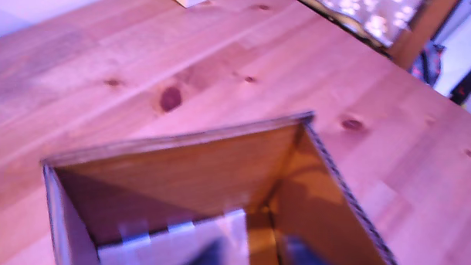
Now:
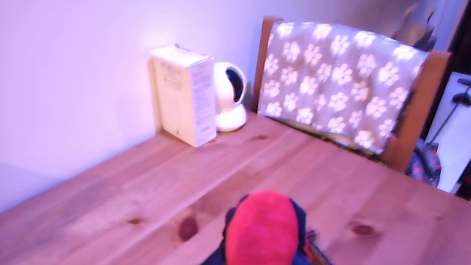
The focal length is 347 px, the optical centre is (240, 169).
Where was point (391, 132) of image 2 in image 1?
[407, 23]
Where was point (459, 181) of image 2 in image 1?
[452, 91]
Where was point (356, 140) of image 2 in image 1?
[367, 26]
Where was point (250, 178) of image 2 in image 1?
[244, 53]
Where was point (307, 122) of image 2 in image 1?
out of view
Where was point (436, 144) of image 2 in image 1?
[442, 48]
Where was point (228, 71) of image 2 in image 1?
out of view
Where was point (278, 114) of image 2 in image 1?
out of view
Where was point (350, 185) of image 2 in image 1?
[349, 76]
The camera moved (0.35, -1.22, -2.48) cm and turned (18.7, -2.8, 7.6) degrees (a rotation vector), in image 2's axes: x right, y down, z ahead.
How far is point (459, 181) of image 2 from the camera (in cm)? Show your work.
Match in image 1: (452, 91)
Lens distortion: small
Corrected for the turn = (452, 91) rotated by (-18.7, 2.8, -7.6) degrees = (464, 176)
Shift in x = 464 - 459 = 5 px, too small to triangulate
Depth ~ 108.7 cm
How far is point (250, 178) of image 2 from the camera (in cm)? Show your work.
Match in image 1: (244, 53)
Lens distortion: small
Corrected for the turn = (244, 53) rotated by (-18.7, 2.8, -7.6) degrees = (253, 169)
Shift in y = 169 - 178 = -9 px, too small to triangulate
Depth ~ 54.2 cm
